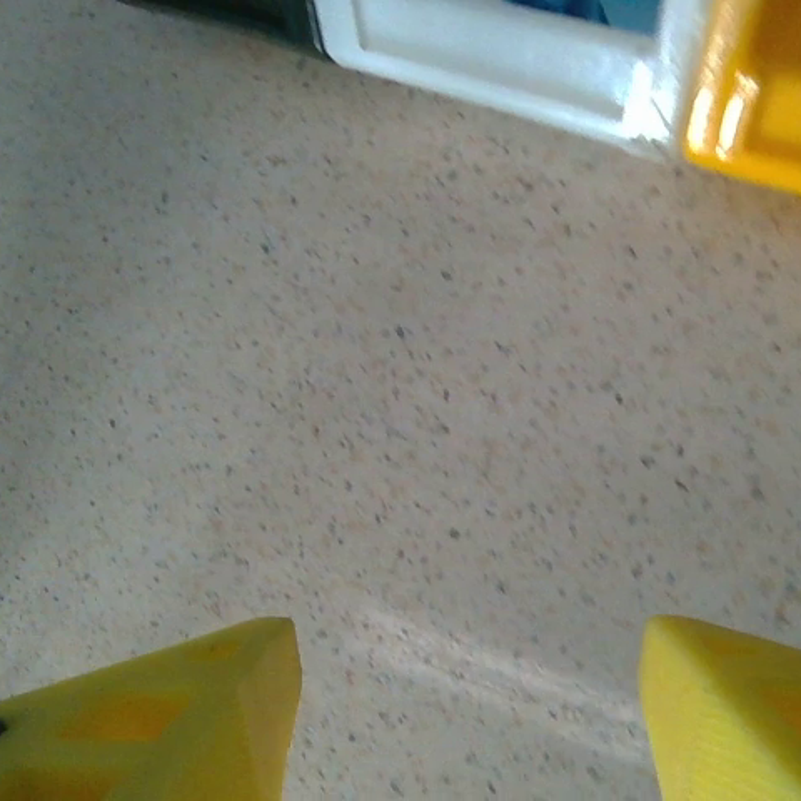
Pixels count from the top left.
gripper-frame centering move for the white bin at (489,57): 7 mm to the right; 80 mm up
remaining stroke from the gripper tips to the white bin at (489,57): 139 mm
